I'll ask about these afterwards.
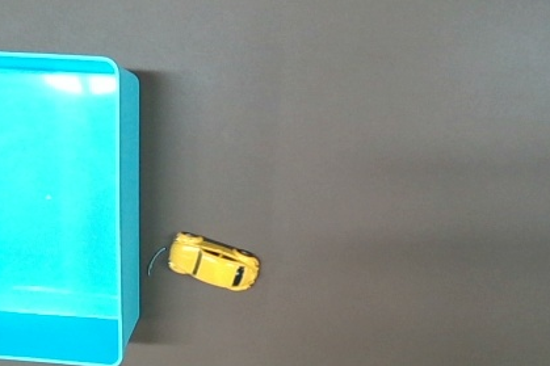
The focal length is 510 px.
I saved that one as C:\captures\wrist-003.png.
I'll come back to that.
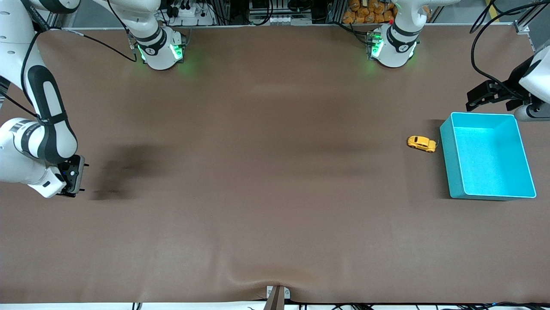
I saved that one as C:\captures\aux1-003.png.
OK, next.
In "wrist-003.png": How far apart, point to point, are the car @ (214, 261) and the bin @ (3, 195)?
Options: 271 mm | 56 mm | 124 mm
271 mm
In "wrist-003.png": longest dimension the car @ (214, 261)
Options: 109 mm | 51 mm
109 mm
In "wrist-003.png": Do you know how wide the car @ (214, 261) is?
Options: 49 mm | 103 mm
49 mm
